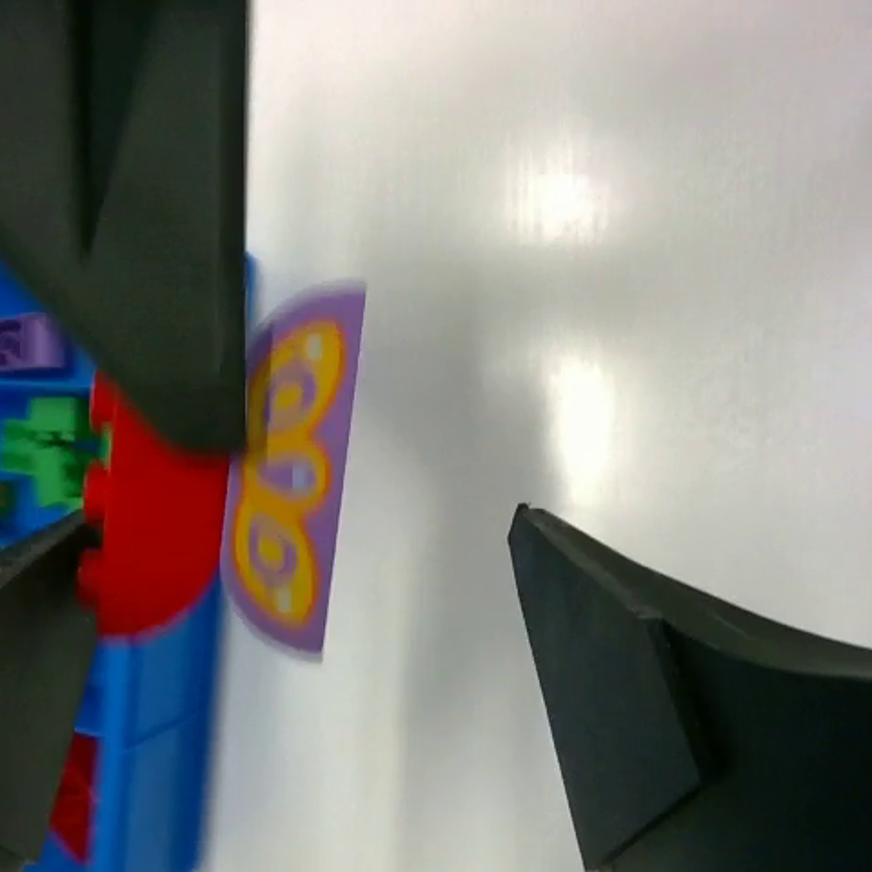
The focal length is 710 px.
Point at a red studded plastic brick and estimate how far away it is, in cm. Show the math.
Pixel: (157, 500)
Edge pixels: (85, 503), (222, 514)
Span in the image = √((222 − 85)² + (514 − 503)²) = 137 px
True span ≈ 2.4 cm
Distance = focal length × true span ÷ span in the image = 710 × 2.4 ÷ 137 = 12.4 cm
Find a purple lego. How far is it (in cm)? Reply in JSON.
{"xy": [19, 344], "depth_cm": 41.7}
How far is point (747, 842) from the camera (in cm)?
7.0
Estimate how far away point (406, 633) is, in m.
0.344
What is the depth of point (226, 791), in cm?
36.9
